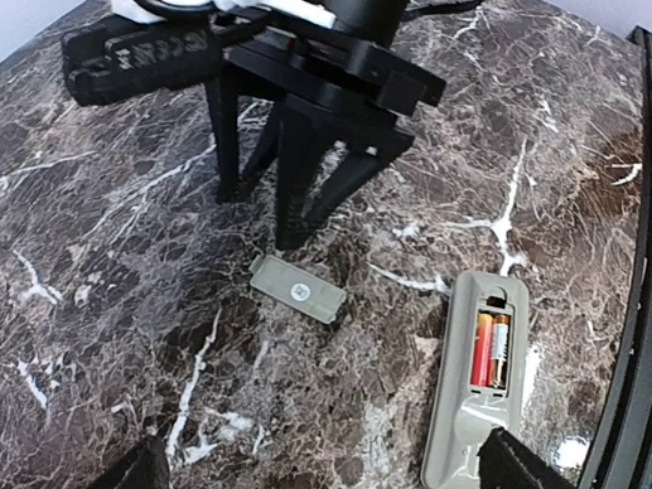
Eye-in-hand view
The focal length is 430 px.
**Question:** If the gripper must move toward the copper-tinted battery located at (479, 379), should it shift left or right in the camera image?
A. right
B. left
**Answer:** A

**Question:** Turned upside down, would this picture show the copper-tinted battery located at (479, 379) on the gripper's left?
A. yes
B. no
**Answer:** A

